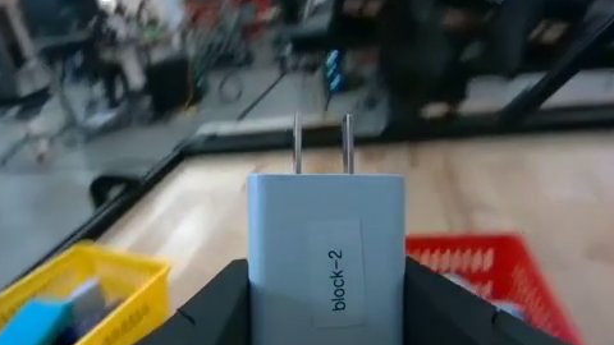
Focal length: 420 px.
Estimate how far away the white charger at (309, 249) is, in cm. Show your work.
Real size ≈ 3.3 cm
Edge pixels: (248, 251), (403, 247)
Size in the image = √((403 - 248)² + (251 - 247)²) = 155 px
Depth = focal length · real size / size in the image = 420 · 3.3 / 155 = 8.9 cm
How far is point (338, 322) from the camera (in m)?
0.086
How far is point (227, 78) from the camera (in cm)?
525.0
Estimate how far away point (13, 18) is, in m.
3.821
